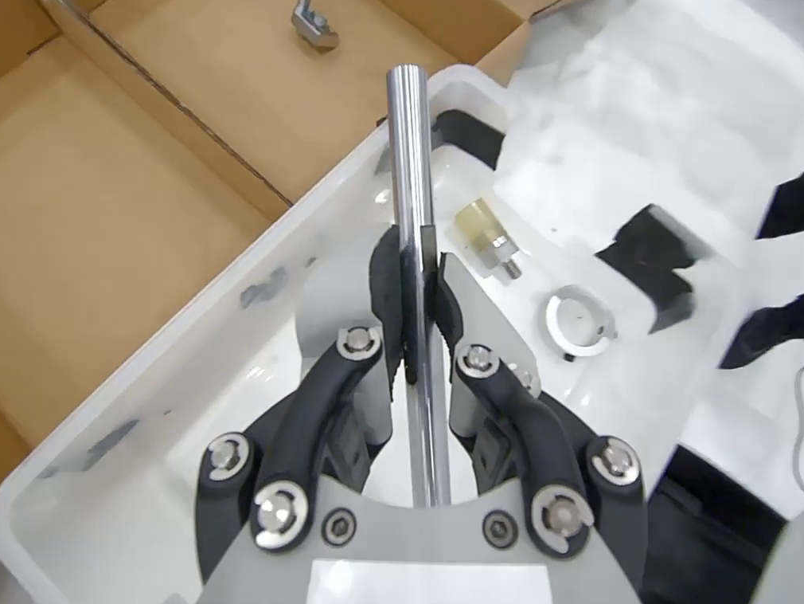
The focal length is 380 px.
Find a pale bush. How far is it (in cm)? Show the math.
Pixel: (489, 235)
Opposite edges: (465, 207), (516, 278)
Size in pixels = √((516 − 465)² + (278 − 207)²) = 87 px
Actual size ≈ 6.1 cm
Distance = focal length × actual size ÷ size in pixels = 380 × 6.1 ÷ 87 = 26.6 cm
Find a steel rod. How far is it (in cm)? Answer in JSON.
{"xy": [411, 167], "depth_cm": 12.4}
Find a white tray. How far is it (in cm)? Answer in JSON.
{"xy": [161, 343], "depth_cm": 15.5}
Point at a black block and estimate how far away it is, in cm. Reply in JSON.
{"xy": [657, 280], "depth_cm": 22.2}
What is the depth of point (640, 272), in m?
0.23
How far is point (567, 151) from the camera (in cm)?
31.6
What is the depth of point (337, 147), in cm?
29.6
